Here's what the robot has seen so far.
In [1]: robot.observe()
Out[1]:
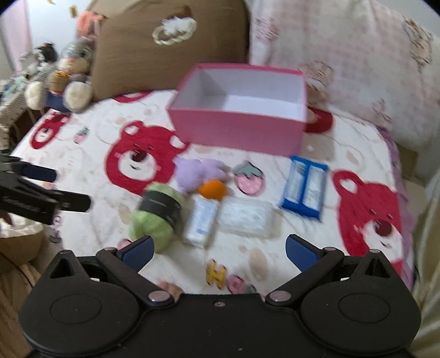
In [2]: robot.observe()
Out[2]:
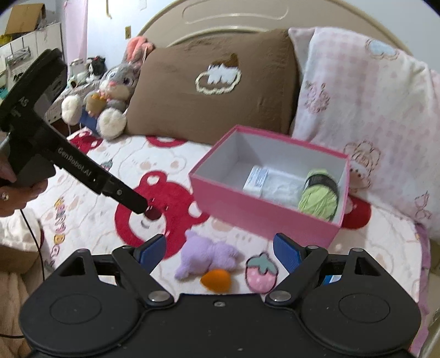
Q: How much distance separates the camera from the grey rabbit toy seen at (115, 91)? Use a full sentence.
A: The camera sees the grey rabbit toy seen at (115, 91) at a depth of 71.0 cm.
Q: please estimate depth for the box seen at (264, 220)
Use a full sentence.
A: In this image, the depth of the box seen at (264, 220) is roughly 35.6 cm.
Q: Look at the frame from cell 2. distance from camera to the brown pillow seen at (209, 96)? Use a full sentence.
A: Along the camera's viewing axis, the brown pillow seen at (209, 96) is 54.0 cm out.
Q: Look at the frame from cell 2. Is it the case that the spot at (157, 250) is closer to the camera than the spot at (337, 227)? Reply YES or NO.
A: YES
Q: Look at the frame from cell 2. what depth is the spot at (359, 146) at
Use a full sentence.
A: Relative to the camera, the spot at (359, 146) sits at a depth of 39.1 cm.
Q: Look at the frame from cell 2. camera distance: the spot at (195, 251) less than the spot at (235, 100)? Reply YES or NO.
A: YES
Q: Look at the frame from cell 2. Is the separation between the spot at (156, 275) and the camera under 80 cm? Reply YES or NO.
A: YES
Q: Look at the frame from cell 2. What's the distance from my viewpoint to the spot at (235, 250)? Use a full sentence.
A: The depth of the spot at (235, 250) is 36.5 cm.
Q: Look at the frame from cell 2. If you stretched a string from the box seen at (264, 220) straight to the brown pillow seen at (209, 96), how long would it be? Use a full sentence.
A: The distance from the box seen at (264, 220) to the brown pillow seen at (209, 96) is 38.5 cm.
